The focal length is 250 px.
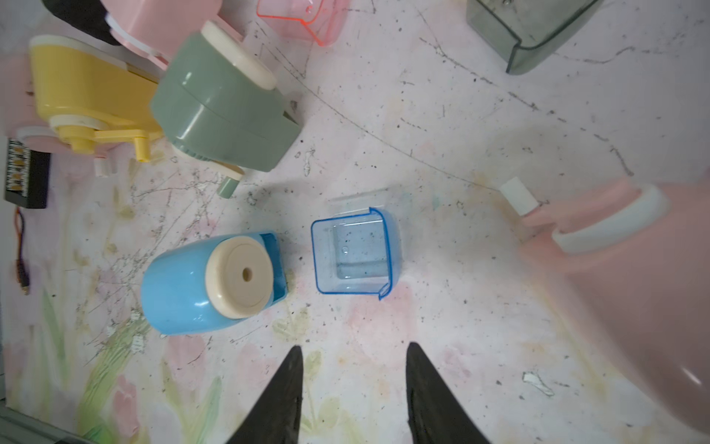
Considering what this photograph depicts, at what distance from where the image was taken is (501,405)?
0.164 meters

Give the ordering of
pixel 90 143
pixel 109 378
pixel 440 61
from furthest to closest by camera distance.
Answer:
pixel 109 378
pixel 90 143
pixel 440 61

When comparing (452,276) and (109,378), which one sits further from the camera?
(109,378)

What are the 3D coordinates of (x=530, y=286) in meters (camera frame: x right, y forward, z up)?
(0.114, 0.158, -0.041)

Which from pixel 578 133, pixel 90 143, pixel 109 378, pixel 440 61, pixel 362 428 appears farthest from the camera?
pixel 109 378

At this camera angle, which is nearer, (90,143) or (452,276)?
(452,276)

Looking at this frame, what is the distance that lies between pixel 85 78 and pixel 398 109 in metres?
0.262

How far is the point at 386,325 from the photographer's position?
0.190 metres

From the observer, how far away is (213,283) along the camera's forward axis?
0.464ft

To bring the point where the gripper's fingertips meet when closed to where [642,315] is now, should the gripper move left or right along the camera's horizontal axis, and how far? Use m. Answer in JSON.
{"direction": "right", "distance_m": 0.096}

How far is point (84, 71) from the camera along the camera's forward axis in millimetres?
208

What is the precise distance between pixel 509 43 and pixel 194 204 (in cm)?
29.2

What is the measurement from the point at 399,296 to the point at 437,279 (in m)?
0.030

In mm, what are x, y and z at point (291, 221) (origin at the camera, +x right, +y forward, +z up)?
(-52, 219, -3)

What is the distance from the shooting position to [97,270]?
318 mm

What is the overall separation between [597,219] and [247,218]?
0.238 metres

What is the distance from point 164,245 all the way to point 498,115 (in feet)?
1.106

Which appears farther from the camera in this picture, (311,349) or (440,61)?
(311,349)

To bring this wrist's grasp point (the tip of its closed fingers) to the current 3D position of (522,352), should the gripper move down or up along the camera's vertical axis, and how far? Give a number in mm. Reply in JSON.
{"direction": "down", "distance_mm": 31}

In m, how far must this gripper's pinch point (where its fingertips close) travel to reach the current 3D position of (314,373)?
0.142

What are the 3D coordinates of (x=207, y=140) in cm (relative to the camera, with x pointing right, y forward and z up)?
(-9.0, 15.6, 4.5)

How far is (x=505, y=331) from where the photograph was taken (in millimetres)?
163

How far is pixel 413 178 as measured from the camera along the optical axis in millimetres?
183

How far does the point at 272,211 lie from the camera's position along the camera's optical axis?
22.5 centimetres

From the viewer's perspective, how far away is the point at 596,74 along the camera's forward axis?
0.481 ft

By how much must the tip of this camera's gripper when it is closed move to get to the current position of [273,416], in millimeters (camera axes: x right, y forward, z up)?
(-20, -32, 3)

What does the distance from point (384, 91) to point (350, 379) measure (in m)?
0.214
